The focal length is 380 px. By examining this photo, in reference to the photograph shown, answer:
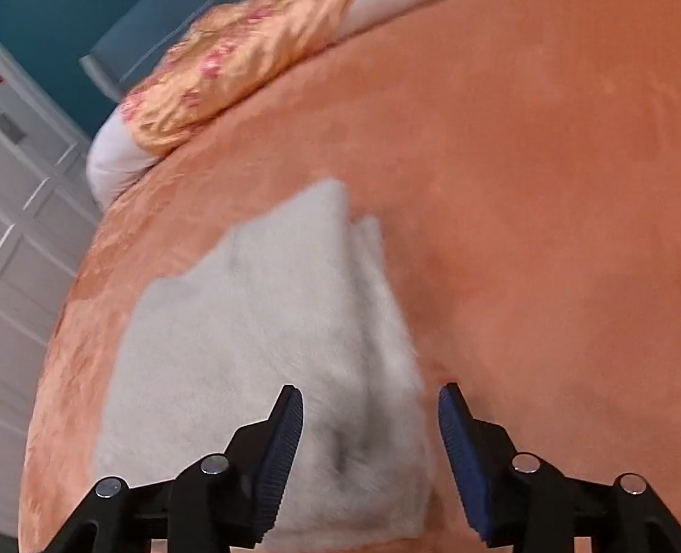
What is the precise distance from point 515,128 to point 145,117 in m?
1.00

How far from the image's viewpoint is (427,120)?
357 mm

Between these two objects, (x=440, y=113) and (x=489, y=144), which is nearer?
(x=489, y=144)

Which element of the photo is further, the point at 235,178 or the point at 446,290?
the point at 235,178

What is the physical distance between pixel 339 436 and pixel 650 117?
0.33 metres

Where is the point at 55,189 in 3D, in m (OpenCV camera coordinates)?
(-1.492, -0.471, 1.498)

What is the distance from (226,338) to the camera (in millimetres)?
229

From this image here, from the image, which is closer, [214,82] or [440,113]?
[440,113]

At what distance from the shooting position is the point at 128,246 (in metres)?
0.69

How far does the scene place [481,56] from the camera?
0.39 meters

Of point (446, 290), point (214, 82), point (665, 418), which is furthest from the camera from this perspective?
point (214, 82)

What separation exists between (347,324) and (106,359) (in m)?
0.45

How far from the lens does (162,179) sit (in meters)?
0.86

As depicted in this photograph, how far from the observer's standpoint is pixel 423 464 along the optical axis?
6.53 inches

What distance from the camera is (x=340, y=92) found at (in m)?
0.53

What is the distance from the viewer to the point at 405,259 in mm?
260

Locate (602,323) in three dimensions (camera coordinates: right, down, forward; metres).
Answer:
(0.135, 0.023, 0.159)

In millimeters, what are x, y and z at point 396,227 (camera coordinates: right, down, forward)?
(43, -38, 284)

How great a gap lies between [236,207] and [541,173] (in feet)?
1.19

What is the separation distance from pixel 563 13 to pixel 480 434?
588 mm

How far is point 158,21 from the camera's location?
132.9 cm

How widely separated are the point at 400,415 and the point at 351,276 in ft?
0.28

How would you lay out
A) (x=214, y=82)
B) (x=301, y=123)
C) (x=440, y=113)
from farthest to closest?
(x=214, y=82) > (x=301, y=123) > (x=440, y=113)
